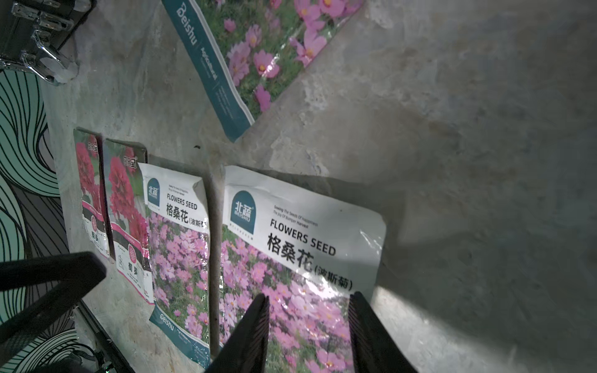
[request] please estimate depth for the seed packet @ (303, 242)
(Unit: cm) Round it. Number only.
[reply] 12
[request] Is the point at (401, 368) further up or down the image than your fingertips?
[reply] down
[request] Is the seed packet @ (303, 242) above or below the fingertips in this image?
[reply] above
